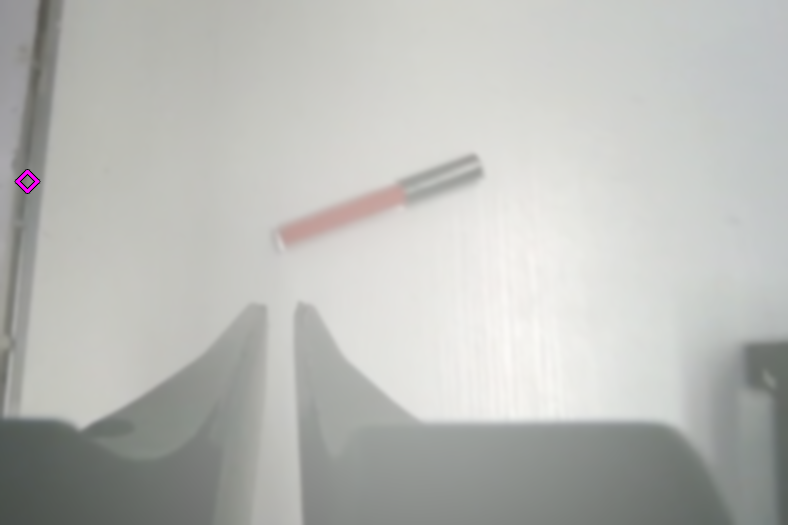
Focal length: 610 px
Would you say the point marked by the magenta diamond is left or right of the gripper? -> left
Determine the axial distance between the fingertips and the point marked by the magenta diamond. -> 0.152 meters
